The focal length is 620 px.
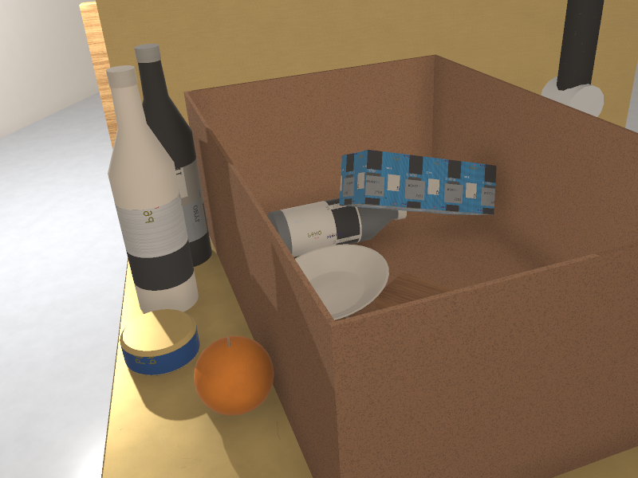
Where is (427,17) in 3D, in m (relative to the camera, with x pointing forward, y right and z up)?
(1.209, 0.209, 0.429)

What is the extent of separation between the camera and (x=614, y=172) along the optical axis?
672 mm

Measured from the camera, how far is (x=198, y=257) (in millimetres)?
886

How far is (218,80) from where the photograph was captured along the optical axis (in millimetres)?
1182

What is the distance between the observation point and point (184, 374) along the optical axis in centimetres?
68.4

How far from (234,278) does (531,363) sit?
1.361 ft

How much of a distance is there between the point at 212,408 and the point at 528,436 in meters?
0.289

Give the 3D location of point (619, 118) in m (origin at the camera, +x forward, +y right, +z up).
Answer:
(1.404, 0.676, 0.272)

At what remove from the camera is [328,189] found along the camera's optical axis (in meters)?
1.026

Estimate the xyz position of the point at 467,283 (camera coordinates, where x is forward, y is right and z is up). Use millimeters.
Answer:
(803, 191, -57)

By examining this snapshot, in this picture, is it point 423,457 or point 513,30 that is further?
point 513,30

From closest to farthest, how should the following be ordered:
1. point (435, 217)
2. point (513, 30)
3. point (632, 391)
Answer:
point (632, 391) < point (435, 217) < point (513, 30)

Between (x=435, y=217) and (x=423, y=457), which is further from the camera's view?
(x=435, y=217)

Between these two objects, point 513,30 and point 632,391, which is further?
point 513,30

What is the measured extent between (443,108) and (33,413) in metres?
1.338

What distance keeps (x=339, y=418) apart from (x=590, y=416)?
234mm

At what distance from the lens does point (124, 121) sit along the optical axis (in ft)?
2.243

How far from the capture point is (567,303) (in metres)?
0.444

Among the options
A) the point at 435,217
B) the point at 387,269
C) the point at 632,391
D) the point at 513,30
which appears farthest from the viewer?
the point at 513,30

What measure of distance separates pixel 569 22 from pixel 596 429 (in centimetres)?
54.5

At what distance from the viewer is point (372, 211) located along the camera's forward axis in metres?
0.878

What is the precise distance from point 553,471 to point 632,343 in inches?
5.21

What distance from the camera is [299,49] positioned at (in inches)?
46.73
